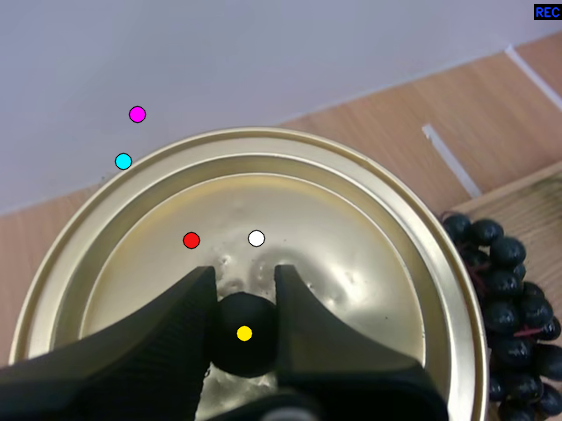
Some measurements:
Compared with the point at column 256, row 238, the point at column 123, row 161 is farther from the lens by 14.3 cm.
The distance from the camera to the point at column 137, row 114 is 25.3 cm.
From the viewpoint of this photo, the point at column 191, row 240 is 14.6 cm away.
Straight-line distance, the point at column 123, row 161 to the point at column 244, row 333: 23.5 cm.
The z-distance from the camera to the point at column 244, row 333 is 10.9 cm.
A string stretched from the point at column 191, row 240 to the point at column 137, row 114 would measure 15.3 cm.
